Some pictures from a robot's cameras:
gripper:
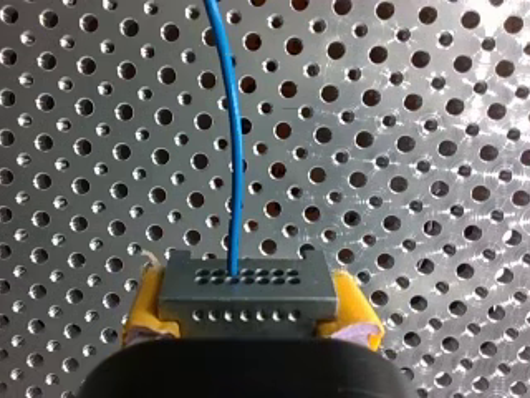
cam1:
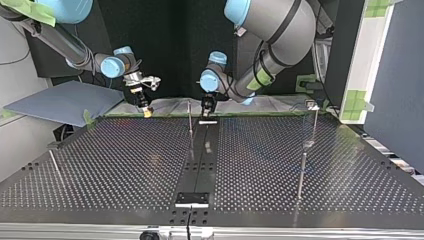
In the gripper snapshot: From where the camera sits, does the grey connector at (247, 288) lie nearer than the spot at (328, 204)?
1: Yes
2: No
1
